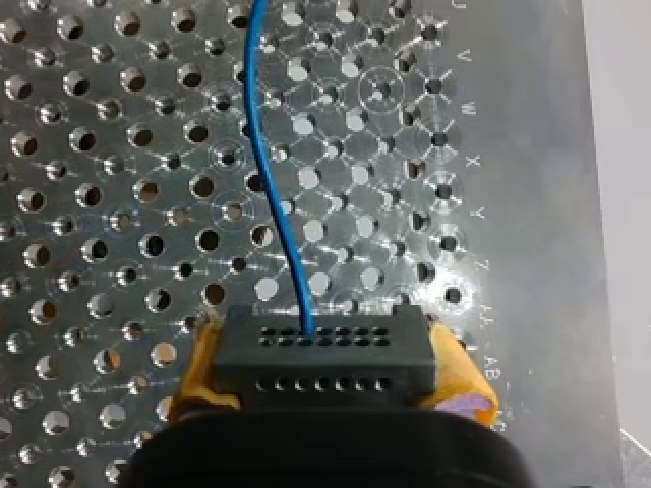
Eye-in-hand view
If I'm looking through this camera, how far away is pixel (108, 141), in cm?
Roughly 22cm.
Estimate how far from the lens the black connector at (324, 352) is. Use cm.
Roughly 11cm from the viewpoint.
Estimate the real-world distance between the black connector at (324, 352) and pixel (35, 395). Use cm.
It comes to 15cm.
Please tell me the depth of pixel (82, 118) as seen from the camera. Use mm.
About 220mm.
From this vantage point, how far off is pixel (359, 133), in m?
About 0.23m.
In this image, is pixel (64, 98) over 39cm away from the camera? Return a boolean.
false
